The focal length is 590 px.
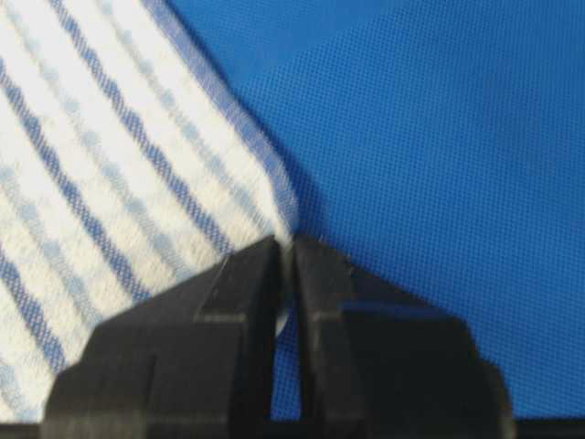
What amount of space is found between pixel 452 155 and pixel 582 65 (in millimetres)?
46

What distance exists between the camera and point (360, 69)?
0.164 metres

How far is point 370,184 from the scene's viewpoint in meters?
0.157

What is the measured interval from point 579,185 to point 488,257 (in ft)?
0.105

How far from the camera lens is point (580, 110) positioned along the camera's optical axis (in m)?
0.161

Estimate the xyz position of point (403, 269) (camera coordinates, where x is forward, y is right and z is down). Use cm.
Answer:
(15.3, 3.0, 1.1)

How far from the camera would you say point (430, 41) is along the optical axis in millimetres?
166

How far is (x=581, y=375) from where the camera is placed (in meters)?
0.148

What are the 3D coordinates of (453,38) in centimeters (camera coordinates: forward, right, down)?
(16.6, 4.6, -5.3)

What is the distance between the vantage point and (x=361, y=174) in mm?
158

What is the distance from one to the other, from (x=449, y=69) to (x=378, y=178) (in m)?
0.037

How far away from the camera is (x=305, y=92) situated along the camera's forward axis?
16.3cm

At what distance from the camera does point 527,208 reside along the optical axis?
15.6 cm

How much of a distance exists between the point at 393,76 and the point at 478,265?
5.6cm

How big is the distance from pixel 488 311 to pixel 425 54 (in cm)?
7.2

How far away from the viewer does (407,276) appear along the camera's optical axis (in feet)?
0.504

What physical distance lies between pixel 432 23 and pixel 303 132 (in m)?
0.049

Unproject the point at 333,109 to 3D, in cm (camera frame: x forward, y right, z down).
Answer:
(16.2, 1.2, -3.2)
